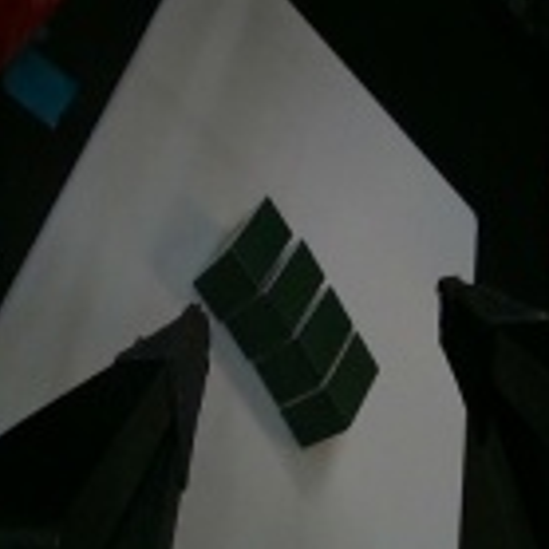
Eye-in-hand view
- proximity winner pixel (x=317, y=223) vs the sushi roll seen at (x=290, y=325): the sushi roll seen at (x=290, y=325)
- pixel (x=353, y=262) compared to pixel (x=286, y=519), nearer: pixel (x=286, y=519)
- dist pixel (x=317, y=223) to pixel (x=215, y=9): 120 mm
- pixel (x=215, y=9)/pixel (x=156, y=128) farther from lens: pixel (x=215, y=9)
- direct distance the sushi roll seen at (x=290, y=325)–pixel (x=156, y=128): 110 mm
- pixel (x=219, y=499) camera range: 302 mm
- measured depth of pixel (x=203, y=175): 347 mm
